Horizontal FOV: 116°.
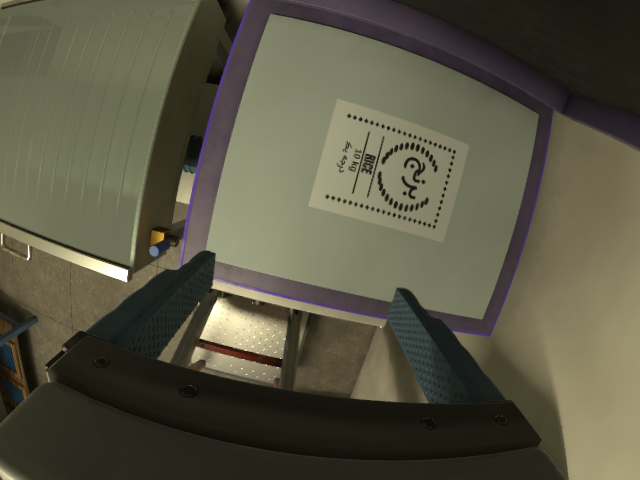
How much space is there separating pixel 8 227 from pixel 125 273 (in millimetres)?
383

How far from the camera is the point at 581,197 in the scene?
0.519 metres

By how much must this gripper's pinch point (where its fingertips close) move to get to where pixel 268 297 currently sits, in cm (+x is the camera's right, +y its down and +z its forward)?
(-9.2, 8.3, 41.2)

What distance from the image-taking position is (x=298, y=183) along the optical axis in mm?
549

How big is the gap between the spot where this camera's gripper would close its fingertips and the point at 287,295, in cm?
40.2

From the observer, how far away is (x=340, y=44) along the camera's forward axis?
50.3 cm

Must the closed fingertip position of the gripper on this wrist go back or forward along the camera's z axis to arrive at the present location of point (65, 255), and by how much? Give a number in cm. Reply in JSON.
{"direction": "forward", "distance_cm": 32.0}

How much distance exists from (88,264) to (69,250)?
5.9cm

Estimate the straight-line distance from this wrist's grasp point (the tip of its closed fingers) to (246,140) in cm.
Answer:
40.1

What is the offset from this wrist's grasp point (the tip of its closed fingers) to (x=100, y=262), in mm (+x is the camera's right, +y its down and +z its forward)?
(-434, 14, 329)

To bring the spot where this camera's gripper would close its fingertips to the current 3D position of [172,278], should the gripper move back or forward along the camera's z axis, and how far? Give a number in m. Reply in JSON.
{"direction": "back", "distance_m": 0.064}

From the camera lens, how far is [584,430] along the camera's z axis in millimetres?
354

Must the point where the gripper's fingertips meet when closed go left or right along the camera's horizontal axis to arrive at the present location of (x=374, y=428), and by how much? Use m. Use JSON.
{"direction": "right", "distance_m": 0.023}

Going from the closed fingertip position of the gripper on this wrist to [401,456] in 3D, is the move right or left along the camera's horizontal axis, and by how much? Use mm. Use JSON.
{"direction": "right", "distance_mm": 28}

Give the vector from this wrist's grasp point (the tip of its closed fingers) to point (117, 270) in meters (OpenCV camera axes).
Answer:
(-0.393, 0.029, 0.335)

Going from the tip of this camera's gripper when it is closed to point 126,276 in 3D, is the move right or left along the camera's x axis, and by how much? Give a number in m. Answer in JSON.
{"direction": "left", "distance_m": 0.372}

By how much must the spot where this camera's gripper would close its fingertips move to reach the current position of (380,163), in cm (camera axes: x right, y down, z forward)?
(11.9, -16.8, 34.5)

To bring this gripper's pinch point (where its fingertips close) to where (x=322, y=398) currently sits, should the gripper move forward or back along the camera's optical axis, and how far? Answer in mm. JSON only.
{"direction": "back", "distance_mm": 134}

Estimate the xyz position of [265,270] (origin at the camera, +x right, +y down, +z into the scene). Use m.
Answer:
(-0.100, 0.056, 0.575)
